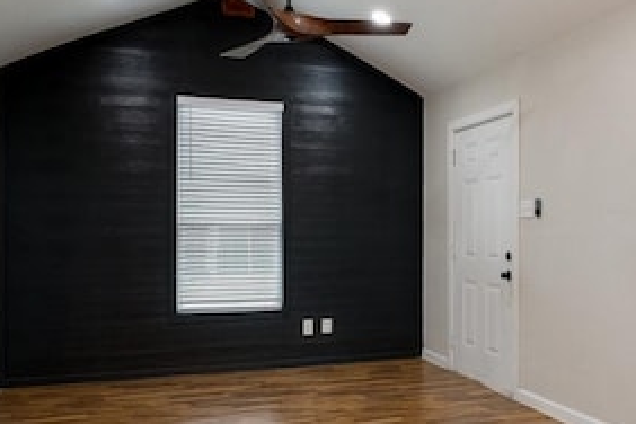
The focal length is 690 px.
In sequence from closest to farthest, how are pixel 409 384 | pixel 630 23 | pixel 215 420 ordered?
1. pixel 630 23
2. pixel 215 420
3. pixel 409 384

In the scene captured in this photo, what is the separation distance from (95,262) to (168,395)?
50.0 inches

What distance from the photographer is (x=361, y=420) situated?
426cm

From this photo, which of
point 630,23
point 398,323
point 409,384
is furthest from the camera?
point 398,323

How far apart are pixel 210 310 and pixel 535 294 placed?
2.69m

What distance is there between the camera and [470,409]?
448 cm

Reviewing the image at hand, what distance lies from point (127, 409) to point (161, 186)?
6.08 ft

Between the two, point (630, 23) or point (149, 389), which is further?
point (149, 389)

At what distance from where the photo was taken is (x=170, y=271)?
5.74 metres

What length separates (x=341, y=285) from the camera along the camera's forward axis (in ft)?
19.9

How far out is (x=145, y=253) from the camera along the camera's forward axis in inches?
225

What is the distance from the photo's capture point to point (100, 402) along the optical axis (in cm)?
490

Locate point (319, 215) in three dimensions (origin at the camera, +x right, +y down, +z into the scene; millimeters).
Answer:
(32, 35, 6030)

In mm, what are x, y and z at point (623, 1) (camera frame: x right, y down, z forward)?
(1705, -1171, 3693)

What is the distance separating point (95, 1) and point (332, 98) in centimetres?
208

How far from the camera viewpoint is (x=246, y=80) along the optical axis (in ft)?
19.4

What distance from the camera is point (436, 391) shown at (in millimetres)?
4987

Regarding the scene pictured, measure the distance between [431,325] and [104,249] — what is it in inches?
112

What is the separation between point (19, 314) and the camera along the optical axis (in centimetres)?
547

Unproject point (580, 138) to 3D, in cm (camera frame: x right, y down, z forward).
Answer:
(162, -45, 408)

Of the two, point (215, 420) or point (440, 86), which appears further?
point (440, 86)

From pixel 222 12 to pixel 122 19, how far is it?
81 cm

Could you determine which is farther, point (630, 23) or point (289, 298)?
point (289, 298)
